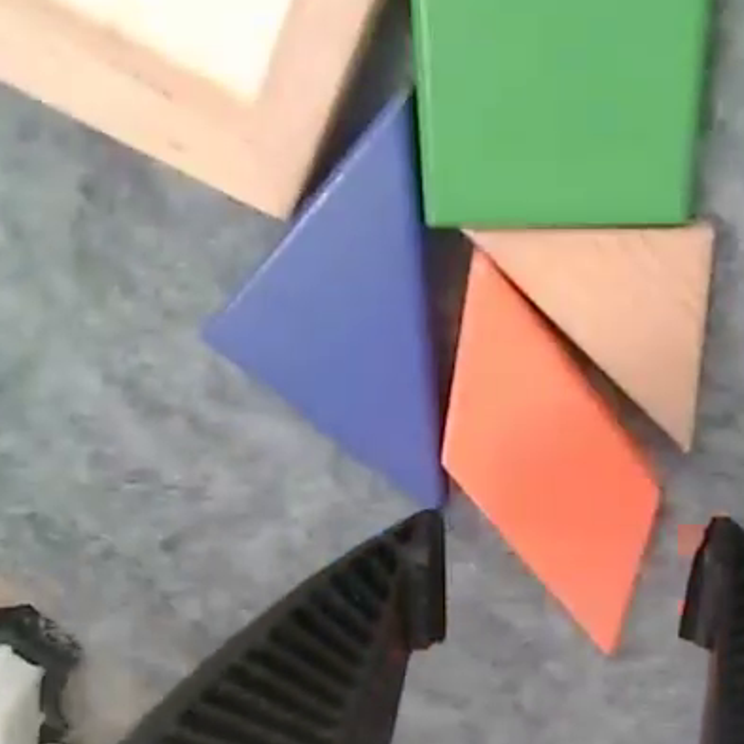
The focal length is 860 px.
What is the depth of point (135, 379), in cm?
13.8
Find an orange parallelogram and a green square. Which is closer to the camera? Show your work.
Orange parallelogram: pixel (548, 451), depth ≈ 12.9 cm
Green square: pixel (559, 84), depth ≈ 10.4 cm
Comparison: 10.4 < 12.9
Closer to the camera: green square
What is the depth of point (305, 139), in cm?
10.8
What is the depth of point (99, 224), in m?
0.126
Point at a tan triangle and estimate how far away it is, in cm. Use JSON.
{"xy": [618, 320], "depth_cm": 12.0}
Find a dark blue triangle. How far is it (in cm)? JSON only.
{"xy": [347, 328], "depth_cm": 12.1}
